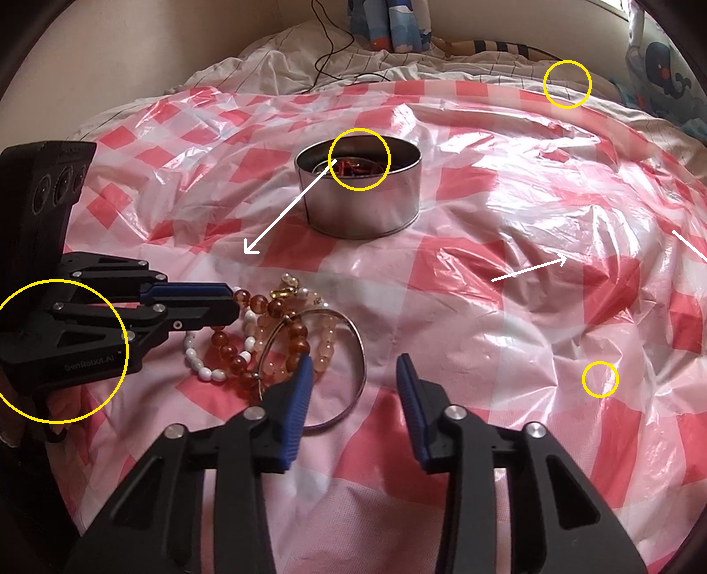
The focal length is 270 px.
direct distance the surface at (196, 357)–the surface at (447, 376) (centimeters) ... 15.2
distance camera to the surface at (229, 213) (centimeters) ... 24.5
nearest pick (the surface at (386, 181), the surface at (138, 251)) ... surface at (386, 181)
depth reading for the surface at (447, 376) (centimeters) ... 12.2
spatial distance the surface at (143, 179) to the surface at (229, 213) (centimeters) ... 18.1
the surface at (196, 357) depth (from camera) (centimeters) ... 15.4
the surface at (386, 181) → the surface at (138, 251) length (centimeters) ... 26.2
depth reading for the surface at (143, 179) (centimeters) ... 26.2
